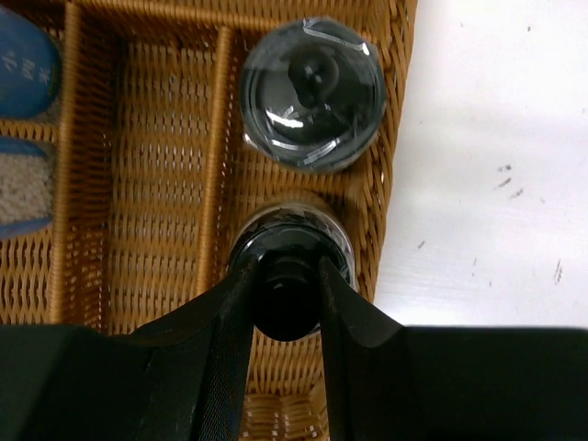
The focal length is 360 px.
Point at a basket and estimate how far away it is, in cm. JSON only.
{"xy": [160, 183], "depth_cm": 25.8}
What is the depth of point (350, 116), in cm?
14.6
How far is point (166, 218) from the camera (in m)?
0.260
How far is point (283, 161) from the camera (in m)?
0.151
